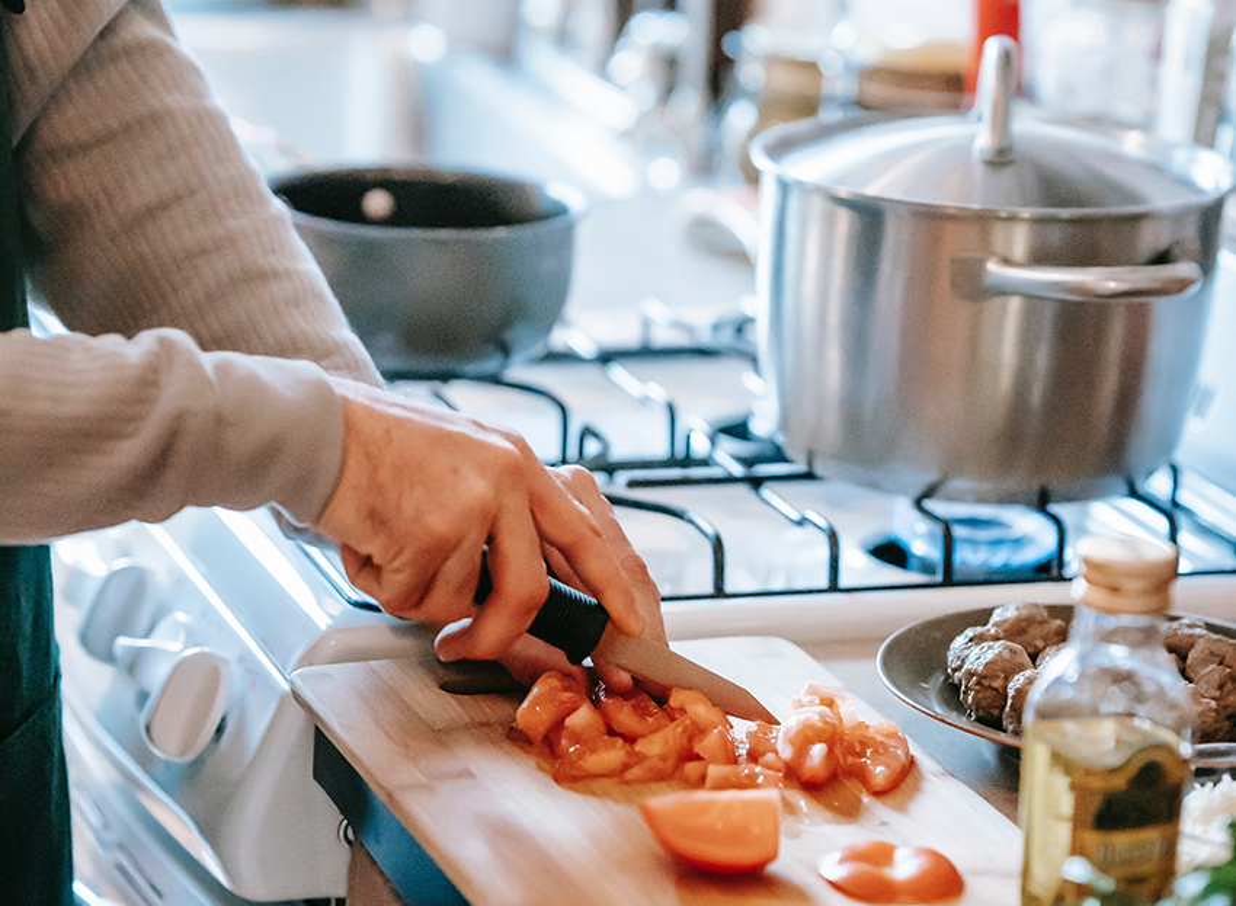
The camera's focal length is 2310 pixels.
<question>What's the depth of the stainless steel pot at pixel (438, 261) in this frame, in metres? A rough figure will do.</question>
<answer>roughly 1.34 metres</answer>
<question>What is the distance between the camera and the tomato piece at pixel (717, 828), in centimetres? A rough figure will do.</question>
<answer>roughly 92 centimetres</answer>
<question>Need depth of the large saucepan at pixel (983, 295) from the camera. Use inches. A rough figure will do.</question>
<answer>roughly 46 inches</answer>
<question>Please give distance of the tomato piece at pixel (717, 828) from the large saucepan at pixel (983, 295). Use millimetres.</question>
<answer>roughly 369 millimetres</answer>
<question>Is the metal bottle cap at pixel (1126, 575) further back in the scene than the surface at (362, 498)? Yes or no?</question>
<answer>no</answer>
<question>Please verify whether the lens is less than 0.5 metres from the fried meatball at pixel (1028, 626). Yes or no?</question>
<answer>no</answer>
